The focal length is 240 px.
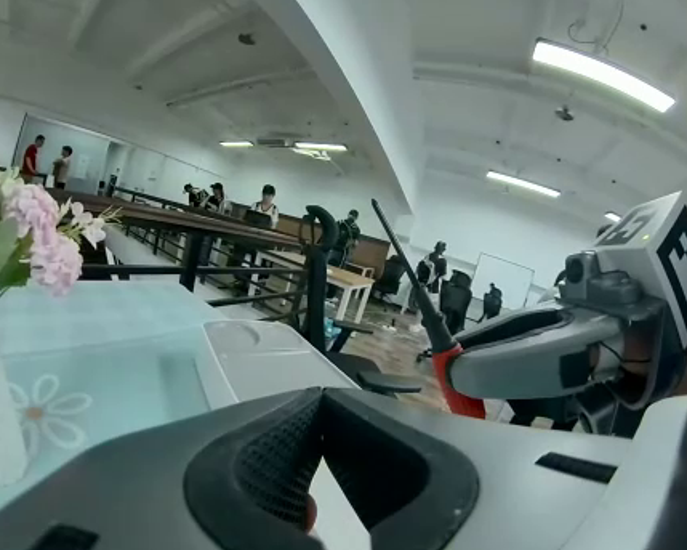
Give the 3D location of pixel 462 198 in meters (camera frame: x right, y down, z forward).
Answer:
(2.599, -1.664, 4.954)

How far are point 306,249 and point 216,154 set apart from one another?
5.690m

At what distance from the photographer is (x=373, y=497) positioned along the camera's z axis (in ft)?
0.228

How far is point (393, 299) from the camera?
5.557 metres

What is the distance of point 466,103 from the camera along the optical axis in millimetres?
2884

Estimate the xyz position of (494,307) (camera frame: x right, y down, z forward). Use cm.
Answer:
(273.7, 57.4, 407.1)

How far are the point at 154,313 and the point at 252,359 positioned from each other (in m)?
0.353

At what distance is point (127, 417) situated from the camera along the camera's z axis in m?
0.216

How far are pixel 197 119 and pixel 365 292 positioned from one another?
5539 mm

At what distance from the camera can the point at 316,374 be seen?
1.244ft

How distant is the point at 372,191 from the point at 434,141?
1.666 meters

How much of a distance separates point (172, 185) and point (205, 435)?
614.6cm

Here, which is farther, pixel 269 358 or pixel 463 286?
pixel 463 286

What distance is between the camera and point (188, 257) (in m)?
0.888

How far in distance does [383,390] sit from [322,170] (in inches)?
206.95

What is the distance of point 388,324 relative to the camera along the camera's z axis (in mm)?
4171

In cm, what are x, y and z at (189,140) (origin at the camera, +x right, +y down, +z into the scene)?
(-352.2, -318.5, 456.4)

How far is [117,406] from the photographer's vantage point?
222 millimetres

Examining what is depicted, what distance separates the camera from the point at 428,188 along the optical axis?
5155 millimetres

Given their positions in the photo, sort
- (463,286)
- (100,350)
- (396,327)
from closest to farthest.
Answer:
1. (100,350)
2. (463,286)
3. (396,327)

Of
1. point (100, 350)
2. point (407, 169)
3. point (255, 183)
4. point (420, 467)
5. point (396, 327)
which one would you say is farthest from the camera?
point (255, 183)

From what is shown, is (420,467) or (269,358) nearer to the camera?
(420,467)

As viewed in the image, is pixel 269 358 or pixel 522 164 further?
pixel 522 164
